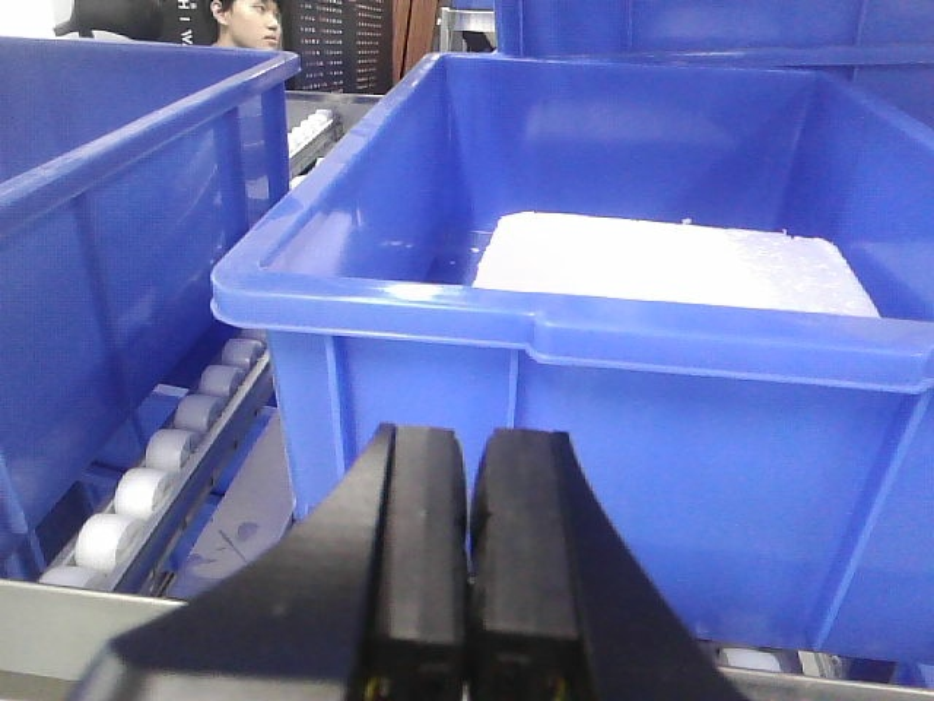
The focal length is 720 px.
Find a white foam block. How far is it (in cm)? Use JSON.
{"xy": [565, 254], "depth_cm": 50.4}
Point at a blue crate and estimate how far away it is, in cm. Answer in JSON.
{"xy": [143, 156], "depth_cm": 43.2}
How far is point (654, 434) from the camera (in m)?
0.269
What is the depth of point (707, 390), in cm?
25.5
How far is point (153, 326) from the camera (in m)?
0.470
